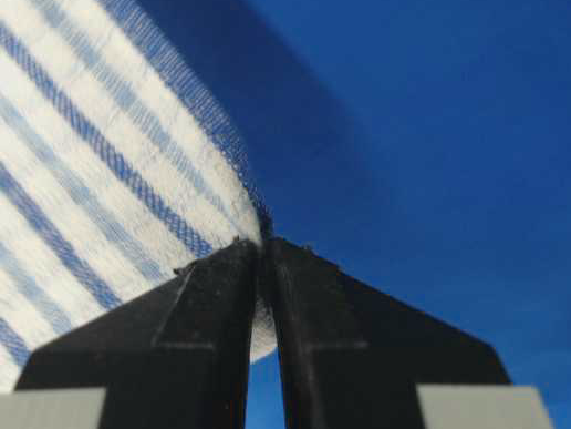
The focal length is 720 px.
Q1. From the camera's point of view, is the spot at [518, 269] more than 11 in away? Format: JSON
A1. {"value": false}

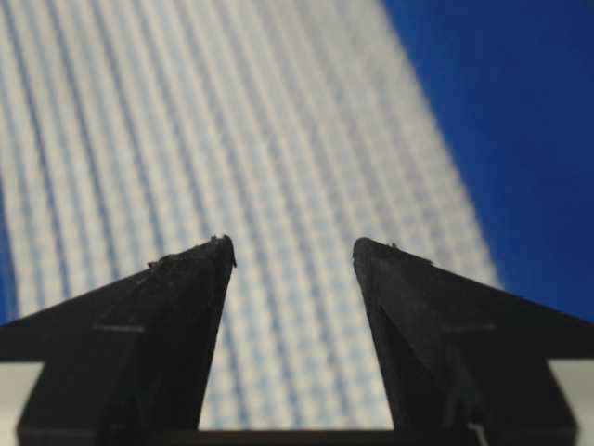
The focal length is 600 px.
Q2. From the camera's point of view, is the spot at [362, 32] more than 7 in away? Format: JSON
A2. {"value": true}

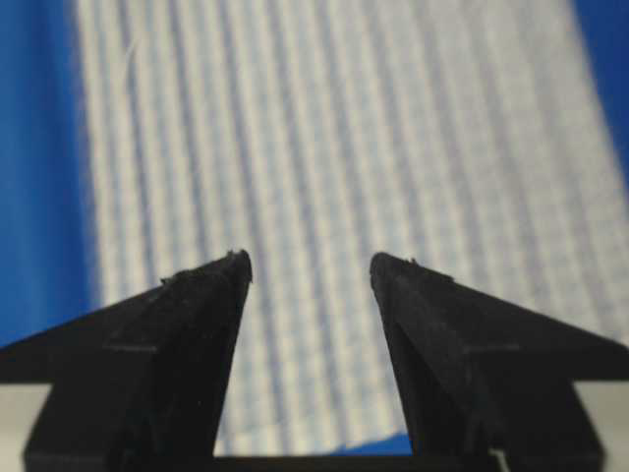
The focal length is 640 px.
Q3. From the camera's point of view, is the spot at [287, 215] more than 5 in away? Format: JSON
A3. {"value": true}

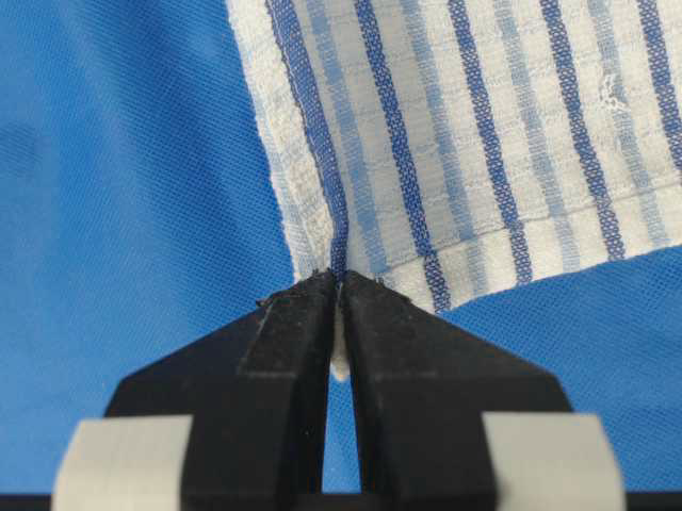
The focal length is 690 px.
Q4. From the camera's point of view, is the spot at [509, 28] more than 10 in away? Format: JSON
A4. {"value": false}

